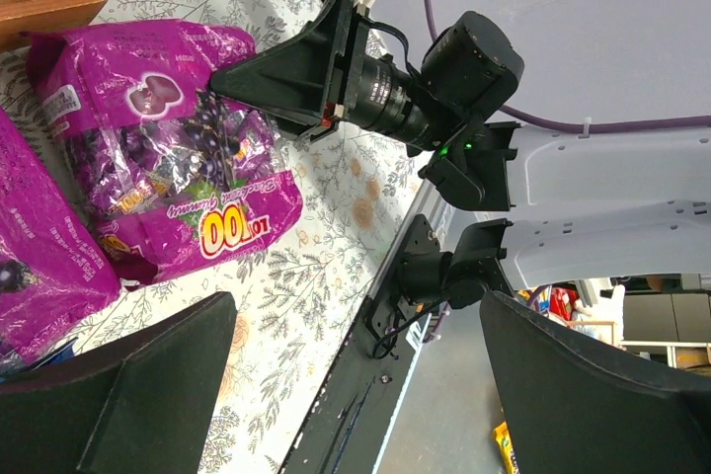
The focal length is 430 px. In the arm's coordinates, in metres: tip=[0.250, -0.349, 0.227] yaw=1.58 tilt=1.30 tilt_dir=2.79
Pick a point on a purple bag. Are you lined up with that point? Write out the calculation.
Purple bag: pixel (30, 278)
Where the gripper would land, going straight down: (105, 319)
Gap right in the image ≈ -0.061 m
Gap up in the image ≈ 0.013 m
Image right, in the arm's axes = (cos(yaw), sin(yaw)) = (cos(1.58), sin(1.58)) = (-0.009, 1.000)
Image up, in the arm's axes = (-sin(yaw), cos(yaw)) = (-1.000, -0.009)
Move = gap right × image right + gap up × image up = -0.061 × (-0.009, 1.000) + 0.013 × (-1.000, -0.009) = (-0.012, -0.061) m
Target = tip + move = (0.250, -0.349) + (-0.012, -0.061) = (0.238, -0.410) m
Distance to move = √((-0.012)² + (-0.061)²) = 0.062 m
Lined up (within 0.02 m)? 0.062 ≥ 0.02, so no
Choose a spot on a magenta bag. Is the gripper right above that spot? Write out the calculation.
Magenta bag: pixel (184, 180)
Where the gripper would land, going straight down: (105, 319)
Gap right in the image ≈ 0.007 m
Gap up in the image ≈ 0.084 m
Image right, in the arm's axes = (cos(yaw), sin(yaw)) = (cos(1.58), sin(1.58)) = (-0.009, 1.000)
Image up, in the arm's axes = (-sin(yaw), cos(yaw)) = (-1.000, -0.009)
Move = gap right × image right + gap up × image up = 0.007 × (-0.009, 1.000) + 0.084 × (-1.000, -0.009) = (-0.084, 0.006) m
Target = tip + move = (0.250, -0.349) + (-0.084, 0.006) = (0.166, -0.343) m
Distance to move = √((-0.084)² + 0.006²) = 0.084 m
Lined up (within 0.02 m)? 0.084 ≥ 0.02, so no
